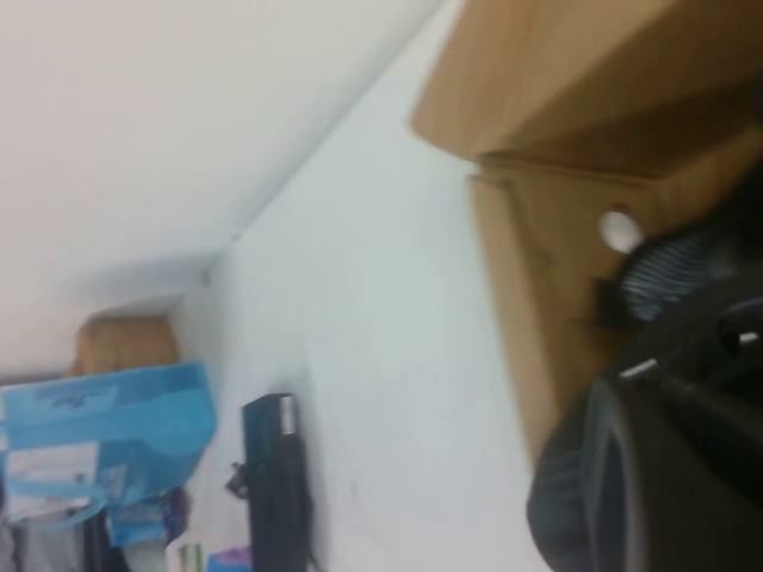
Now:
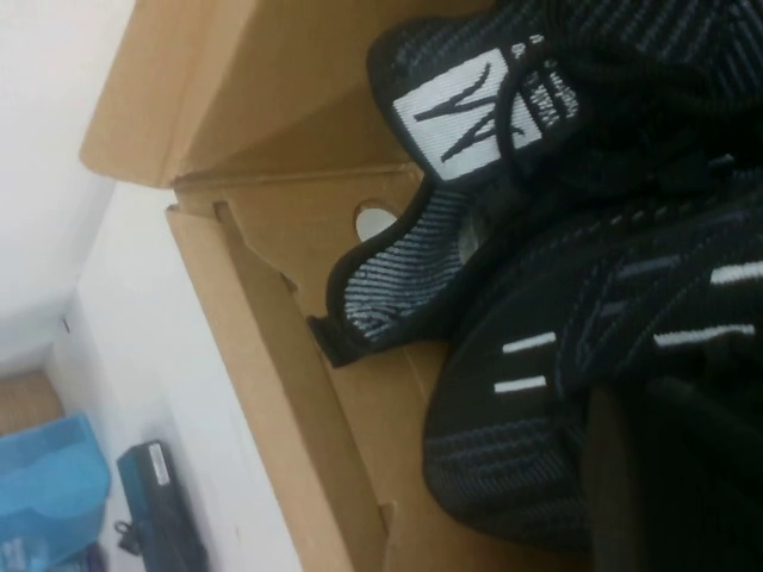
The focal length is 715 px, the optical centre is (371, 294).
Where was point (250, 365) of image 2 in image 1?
[518, 314]
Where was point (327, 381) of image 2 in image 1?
[577, 341]
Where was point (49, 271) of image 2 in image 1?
[216, 226]
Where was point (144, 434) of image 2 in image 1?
[272, 387]
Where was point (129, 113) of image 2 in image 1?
[445, 96]
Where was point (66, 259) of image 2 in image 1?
[234, 218]
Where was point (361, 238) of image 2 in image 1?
[603, 235]
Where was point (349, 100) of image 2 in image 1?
[649, 114]
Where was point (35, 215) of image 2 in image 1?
[230, 173]
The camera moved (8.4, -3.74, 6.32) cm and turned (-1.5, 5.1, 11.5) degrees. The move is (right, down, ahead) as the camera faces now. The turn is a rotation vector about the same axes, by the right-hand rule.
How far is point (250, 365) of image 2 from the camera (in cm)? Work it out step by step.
In image 1: (518, 314)
Lens distortion: small
Corrected for the turn = (518, 314) rotated by (1.5, -5.1, -11.5) degrees = (452, 272)
Shift in x = 452 - 250 = 202 px
Pixels from centre = 452 - 371 = 81 px
Depth = (focal length * move right - pixels from centre * move ahead) / shift = (715 * 8.4 - 81 * 6.32) / 202 = (6006 - 511.92) / 202 = 5494.08 / 202 = 27.2 cm
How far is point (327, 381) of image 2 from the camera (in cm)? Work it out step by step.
In image 1: (577, 341)
Lens distortion: small
Corrected for the turn = (577, 341) rotated by (1.5, -5.1, -11.5) degrees = (513, 287)
Shift in x = 513 - 327 = 186 px
Pixels from centre = 513 - 371 = 142 px
Depth = (focal length * move right - pixels from centre * move ahead) / shift = (715 * 8.4 - 142 * 6.32) / 186 = (6006 - 897.44) / 186 = 5108.56 / 186 = 27.5 cm
